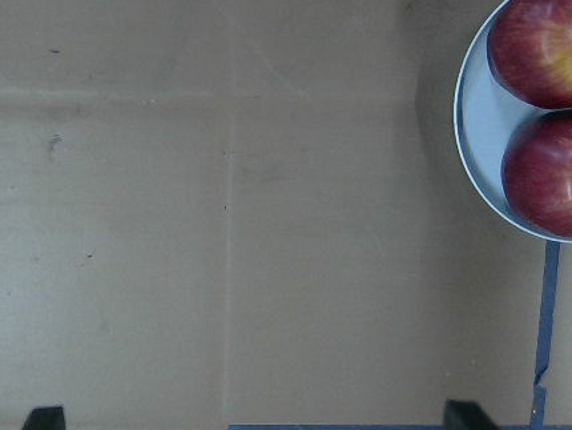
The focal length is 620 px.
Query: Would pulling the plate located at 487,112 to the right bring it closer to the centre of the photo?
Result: No.
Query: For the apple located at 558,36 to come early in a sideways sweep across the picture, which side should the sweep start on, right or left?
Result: Right.
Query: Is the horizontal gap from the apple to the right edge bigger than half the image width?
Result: No.
